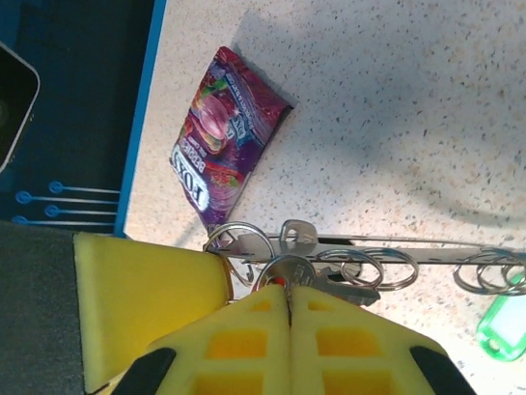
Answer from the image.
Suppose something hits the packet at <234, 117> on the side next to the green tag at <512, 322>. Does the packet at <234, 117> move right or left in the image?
left
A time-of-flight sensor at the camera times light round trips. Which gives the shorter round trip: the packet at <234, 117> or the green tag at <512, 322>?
the green tag
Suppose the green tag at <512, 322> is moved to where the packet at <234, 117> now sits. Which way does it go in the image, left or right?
left
